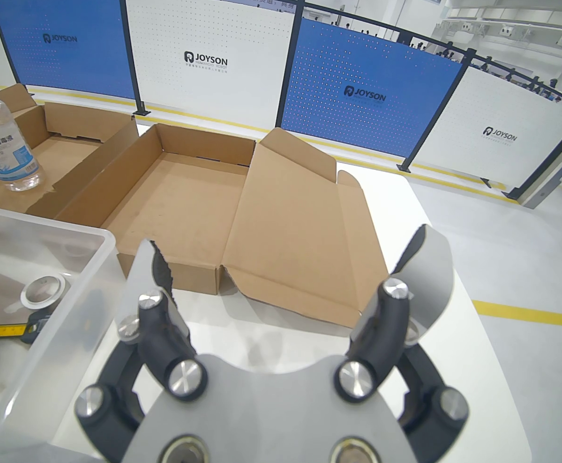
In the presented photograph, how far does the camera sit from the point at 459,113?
2.051 meters

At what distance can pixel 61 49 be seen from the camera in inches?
76.69

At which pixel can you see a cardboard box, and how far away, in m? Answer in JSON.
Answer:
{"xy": [186, 196], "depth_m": 0.410}

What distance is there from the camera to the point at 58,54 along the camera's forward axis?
1.977 meters

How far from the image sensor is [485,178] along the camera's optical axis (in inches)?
97.34

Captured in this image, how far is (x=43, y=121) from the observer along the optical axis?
0.434 m

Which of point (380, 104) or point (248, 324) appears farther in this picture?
point (380, 104)

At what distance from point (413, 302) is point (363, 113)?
251.4 cm

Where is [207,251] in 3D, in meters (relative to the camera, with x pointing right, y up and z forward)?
(-0.112, -0.030, 0.340)

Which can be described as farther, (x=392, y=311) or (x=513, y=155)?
(x=513, y=155)

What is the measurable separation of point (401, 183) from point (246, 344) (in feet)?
1.813

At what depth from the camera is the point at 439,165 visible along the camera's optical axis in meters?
2.446

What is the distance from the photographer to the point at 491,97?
1.909 m

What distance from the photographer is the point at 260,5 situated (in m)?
1.824

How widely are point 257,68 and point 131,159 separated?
2115 mm

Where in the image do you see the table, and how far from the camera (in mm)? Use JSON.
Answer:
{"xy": [392, 206], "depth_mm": 514}

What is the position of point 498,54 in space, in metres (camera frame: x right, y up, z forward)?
(2.645, 2.154, 2.463)

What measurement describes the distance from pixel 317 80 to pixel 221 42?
0.915m
